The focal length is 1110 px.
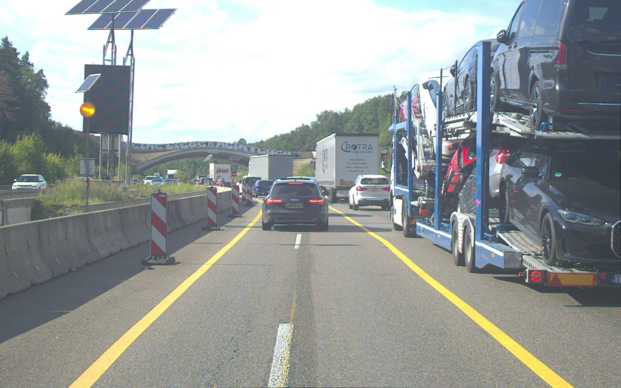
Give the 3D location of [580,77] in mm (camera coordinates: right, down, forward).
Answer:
(3198, -1317, 13012)

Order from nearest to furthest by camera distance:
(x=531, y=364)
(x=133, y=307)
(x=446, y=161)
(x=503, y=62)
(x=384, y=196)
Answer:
(x=531, y=364)
(x=133, y=307)
(x=503, y=62)
(x=446, y=161)
(x=384, y=196)

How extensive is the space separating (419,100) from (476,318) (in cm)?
1468

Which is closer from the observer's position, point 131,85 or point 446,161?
point 446,161

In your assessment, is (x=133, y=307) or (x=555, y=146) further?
(x=555, y=146)

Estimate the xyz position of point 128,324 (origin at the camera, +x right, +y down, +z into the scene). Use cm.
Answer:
(-183, 135, 1124)

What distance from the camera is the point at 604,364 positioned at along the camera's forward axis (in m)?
9.11

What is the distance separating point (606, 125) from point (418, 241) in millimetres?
11359

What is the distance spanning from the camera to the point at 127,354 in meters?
9.38

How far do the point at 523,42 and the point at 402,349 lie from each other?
300 inches

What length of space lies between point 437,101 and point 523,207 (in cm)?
1044

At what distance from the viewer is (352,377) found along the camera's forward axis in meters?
8.41

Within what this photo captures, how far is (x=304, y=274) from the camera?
17014mm

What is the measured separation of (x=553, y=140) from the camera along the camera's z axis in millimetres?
13236

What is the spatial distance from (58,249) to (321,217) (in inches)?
563

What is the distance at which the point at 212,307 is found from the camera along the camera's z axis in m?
12.7

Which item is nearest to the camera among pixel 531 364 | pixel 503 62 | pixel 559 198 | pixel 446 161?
pixel 531 364

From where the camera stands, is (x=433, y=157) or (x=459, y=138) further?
(x=433, y=157)

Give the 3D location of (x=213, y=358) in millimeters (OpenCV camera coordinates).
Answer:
(-786, 1389, 9229)

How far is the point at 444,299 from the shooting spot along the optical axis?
1385 centimetres

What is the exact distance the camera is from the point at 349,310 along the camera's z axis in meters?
12.6

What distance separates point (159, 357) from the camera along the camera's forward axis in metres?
9.28

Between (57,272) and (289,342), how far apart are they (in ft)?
20.9
